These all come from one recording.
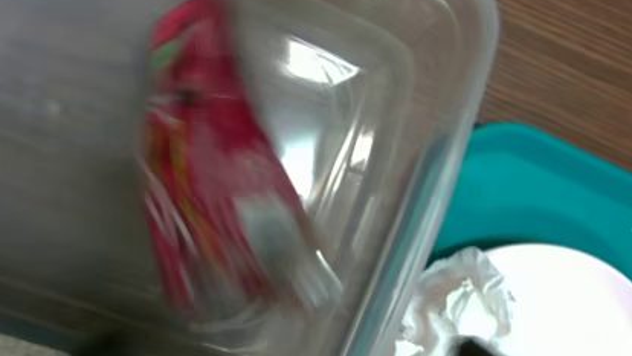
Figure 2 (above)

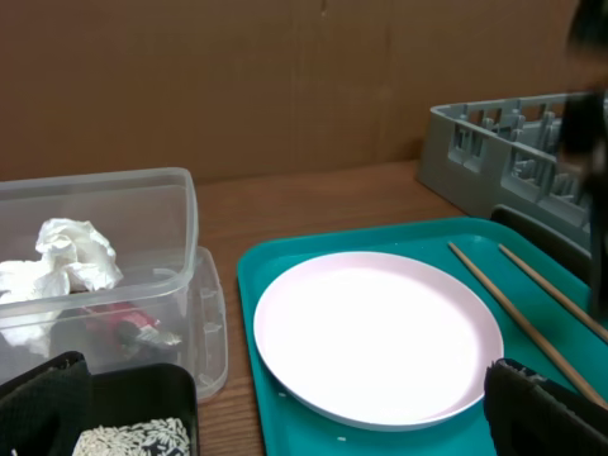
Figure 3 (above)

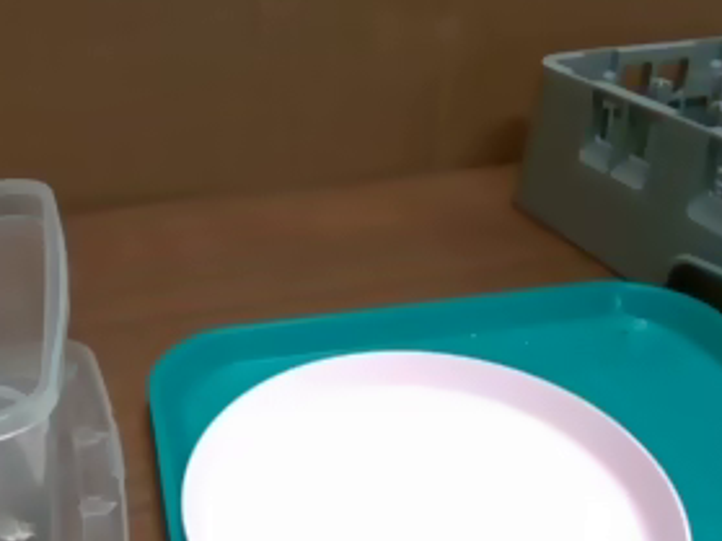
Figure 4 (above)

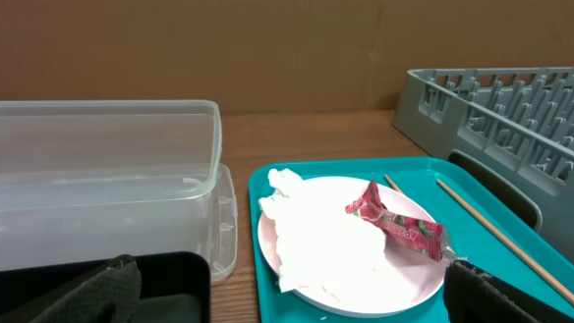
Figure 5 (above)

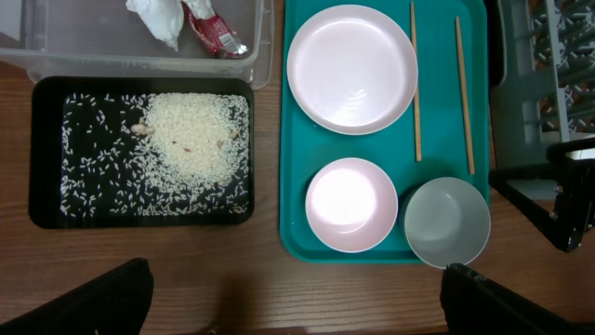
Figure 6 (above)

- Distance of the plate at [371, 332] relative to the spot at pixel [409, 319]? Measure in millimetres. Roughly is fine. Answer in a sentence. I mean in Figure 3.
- The plate at [371, 332] lies at a distance from the spot at pixel [409, 319] of about 37mm.
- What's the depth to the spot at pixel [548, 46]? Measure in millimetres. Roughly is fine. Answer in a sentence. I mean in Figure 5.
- Relative to the camera, the spot at pixel [548, 46] sits at a depth of 673mm.
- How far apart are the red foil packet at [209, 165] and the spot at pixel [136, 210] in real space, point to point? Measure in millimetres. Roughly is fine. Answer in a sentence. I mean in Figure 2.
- Taking depth into account, the red foil packet at [209, 165] and the spot at pixel [136, 210] are 49mm apart.
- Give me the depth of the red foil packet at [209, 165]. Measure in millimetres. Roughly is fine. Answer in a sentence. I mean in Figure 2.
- The red foil packet at [209, 165] sits 219mm from the camera.
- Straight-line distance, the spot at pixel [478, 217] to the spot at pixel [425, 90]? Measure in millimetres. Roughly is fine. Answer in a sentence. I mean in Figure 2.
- Between the spot at pixel [478, 217] and the spot at pixel [425, 90], the distance is 75mm.
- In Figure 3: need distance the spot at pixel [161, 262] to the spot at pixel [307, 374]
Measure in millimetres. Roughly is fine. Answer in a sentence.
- The distance separating the spot at pixel [161, 262] and the spot at pixel [307, 374] is roughly 197mm.
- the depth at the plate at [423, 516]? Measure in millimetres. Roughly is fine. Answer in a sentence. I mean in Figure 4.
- The plate at [423, 516] appears at a camera distance of 334mm.
